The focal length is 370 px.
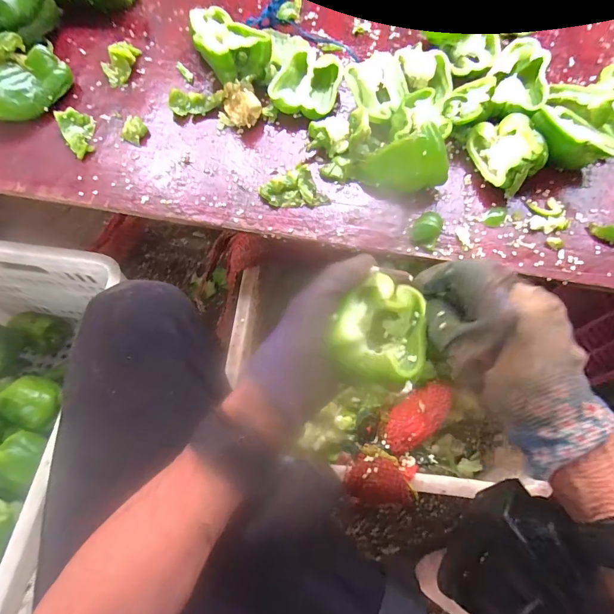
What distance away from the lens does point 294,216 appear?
1.379 feet

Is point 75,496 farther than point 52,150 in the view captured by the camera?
No

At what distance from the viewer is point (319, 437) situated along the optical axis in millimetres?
447

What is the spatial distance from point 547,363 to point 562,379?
0.013 metres

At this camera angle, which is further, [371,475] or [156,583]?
[371,475]

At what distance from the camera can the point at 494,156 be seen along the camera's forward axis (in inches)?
16.01

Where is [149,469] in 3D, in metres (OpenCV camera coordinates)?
(-0.113, 0.116, 0.264)

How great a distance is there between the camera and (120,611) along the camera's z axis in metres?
0.203

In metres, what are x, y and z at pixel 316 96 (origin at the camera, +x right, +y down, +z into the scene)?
(0.012, -0.267, 0.468)

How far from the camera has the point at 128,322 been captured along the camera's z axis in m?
0.278

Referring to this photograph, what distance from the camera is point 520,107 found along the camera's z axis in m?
0.438

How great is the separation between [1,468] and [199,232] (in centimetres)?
53.5

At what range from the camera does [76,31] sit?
57.3cm

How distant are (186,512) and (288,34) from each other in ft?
2.025

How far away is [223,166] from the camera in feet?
1.489

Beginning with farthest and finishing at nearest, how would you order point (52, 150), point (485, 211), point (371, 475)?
point (52, 150), point (485, 211), point (371, 475)

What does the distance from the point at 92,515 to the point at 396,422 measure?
11.06 inches

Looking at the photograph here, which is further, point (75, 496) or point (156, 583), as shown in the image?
point (75, 496)

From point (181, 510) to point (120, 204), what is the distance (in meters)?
0.352

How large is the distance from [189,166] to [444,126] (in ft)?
1.000

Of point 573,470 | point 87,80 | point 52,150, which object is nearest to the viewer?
point 573,470

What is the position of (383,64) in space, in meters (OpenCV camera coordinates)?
(0.094, -0.297, 0.452)

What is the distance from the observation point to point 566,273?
376 millimetres
